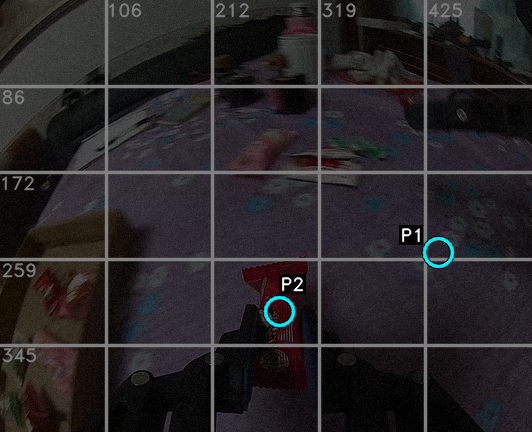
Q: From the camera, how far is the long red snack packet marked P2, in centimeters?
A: Approximately 11.1 centimetres.
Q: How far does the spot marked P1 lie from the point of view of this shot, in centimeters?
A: Approximately 15.8 centimetres.
